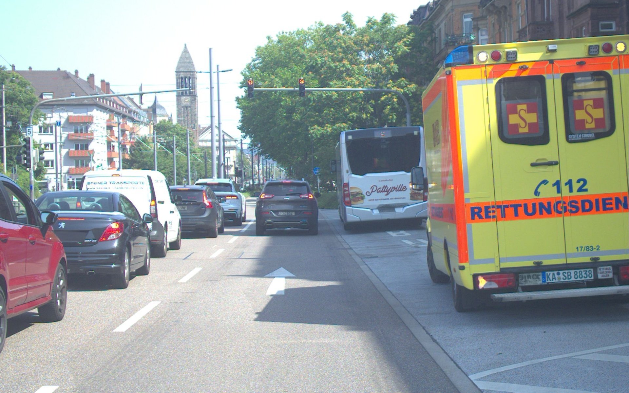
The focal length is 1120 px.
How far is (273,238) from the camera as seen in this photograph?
100.0ft

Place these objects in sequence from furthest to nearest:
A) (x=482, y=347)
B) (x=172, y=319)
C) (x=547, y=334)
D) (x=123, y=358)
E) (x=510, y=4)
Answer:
(x=510, y=4) → (x=172, y=319) → (x=547, y=334) → (x=482, y=347) → (x=123, y=358)

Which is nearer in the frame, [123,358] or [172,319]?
[123,358]

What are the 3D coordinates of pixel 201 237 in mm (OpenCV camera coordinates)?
(-3053, 1242, 31034)

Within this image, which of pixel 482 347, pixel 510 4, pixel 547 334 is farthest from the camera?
pixel 510 4

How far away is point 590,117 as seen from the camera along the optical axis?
1103 cm

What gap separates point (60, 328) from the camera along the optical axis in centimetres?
1156

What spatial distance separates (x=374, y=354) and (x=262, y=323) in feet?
7.69

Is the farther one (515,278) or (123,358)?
(515,278)

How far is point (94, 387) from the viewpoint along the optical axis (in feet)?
26.9

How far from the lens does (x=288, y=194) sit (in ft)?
105

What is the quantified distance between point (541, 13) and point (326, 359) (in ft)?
176

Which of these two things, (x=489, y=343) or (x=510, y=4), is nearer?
(x=489, y=343)

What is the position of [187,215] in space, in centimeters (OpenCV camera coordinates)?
(-282, 51, 2539)

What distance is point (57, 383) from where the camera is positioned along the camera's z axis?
8.33 metres

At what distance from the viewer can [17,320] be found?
10122 mm

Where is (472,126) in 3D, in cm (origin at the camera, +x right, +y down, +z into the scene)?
(156, -64, 1097)

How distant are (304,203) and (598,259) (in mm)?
21523

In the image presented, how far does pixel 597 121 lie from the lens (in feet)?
36.2

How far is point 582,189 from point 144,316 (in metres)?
4.96

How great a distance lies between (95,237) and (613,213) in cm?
746

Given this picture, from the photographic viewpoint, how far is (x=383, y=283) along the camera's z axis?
17.0 m

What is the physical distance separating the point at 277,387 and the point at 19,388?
1854mm
